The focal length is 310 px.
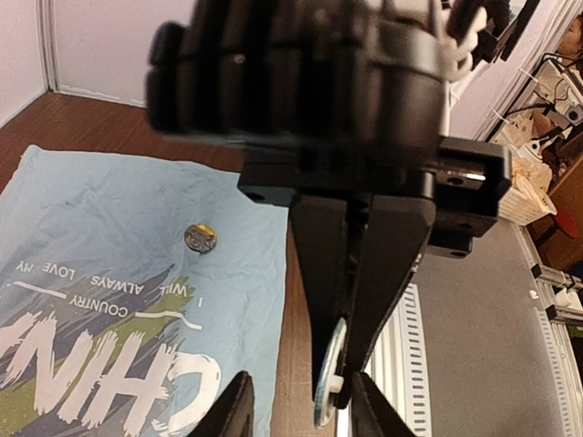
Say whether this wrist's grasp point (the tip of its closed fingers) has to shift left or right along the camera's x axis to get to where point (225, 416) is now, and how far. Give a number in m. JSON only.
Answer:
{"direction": "left", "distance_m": 0.020}

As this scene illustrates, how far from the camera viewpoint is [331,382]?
9.3cm

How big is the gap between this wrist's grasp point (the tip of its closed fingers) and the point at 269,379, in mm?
233

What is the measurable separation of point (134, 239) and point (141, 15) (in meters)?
0.449

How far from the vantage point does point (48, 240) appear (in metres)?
0.306

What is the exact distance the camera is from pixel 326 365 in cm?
9.2

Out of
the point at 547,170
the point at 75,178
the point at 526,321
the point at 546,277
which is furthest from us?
the point at 547,170

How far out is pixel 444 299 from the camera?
44.4 cm

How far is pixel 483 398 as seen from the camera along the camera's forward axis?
1.126 ft

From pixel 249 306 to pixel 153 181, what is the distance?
24.1cm

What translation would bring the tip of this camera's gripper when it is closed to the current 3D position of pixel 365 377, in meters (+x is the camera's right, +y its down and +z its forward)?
(0.020, -0.005, -0.004)

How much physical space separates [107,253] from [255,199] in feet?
1.016

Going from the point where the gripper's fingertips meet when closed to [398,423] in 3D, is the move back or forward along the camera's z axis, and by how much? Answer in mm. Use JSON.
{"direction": "back", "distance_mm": 31}

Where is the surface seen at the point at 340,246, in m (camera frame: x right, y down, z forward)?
(0.013, 0.006, 0.097)

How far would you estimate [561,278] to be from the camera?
0.572 metres

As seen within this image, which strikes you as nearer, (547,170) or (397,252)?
(397,252)

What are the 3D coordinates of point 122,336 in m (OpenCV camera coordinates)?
(-0.190, 0.116, 0.277)

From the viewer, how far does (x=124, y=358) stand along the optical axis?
10.33 inches

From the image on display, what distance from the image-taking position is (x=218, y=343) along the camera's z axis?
0.309 meters

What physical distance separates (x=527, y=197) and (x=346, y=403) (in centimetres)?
71.8

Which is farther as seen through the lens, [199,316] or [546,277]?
[546,277]

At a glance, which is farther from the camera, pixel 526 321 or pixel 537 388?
pixel 526 321

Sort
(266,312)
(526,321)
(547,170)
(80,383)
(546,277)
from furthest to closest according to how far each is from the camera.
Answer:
(547,170)
(546,277)
(526,321)
(266,312)
(80,383)

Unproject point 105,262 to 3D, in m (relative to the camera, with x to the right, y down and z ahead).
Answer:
(-0.237, 0.042, 0.321)

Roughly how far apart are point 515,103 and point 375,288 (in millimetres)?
649

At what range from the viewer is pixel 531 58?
0.423 metres

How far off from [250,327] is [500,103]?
0.637 meters
